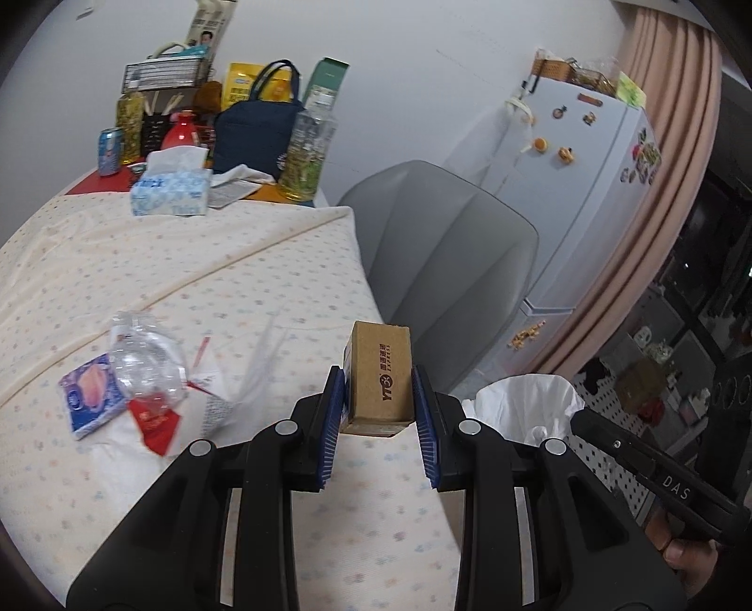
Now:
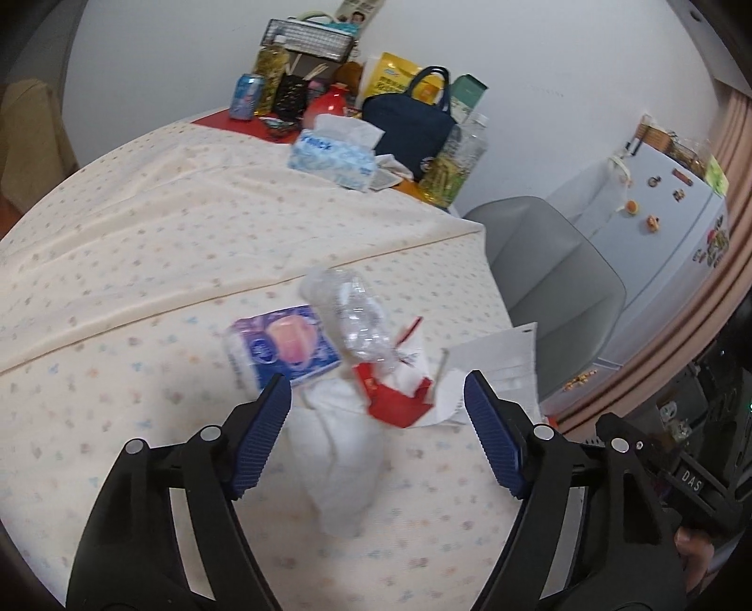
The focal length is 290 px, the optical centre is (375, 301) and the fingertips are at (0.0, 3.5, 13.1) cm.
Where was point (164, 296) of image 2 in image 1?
[29, 369]
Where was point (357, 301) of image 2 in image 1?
[135, 339]
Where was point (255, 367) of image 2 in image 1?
[70, 414]
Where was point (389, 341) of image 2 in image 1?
[183, 370]
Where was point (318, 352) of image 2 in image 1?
[107, 394]
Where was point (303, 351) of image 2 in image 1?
[99, 394]
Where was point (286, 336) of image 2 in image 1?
[89, 384]
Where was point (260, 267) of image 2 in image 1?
[85, 325]
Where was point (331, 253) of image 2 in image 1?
[143, 293]
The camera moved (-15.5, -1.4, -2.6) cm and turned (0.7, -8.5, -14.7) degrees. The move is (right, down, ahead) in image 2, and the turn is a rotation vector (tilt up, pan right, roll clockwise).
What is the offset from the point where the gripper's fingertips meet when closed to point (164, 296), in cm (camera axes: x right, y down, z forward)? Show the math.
In image 1: (29, 369)
Lens distortion: too large to triangulate
Depth ≈ 17.5 cm
Right of the camera ≈ -15.9 cm
Down from the camera ≈ -0.4 cm
From the fingertips = (right, down, depth) − fingertips = (-15.9, -0.4, 17.5) − (0.0, 3.5, 13.1) = (-15.9, -3.9, 4.4) cm
Between the fingers? no
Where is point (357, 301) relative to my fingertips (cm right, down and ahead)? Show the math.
In image 1: (135, 339)
Lens distortion: too large to triangulate
Depth ≈ 21.0 cm
Right of the camera = (x − centre x) × depth / focal length = (357 − 375) × 21.0 / 290 = -1.3 cm
Down from the camera = (y − centre y) × depth / focal length = (301 − 301) × 21.0 / 290 = 0.0 cm
From the fingertips = (right, down, depth) − fingertips = (-1.3, 0.0, 21.0) − (0.0, 3.5, 13.1) = (-1.3, -3.5, 7.9) cm
Between the fingers? no
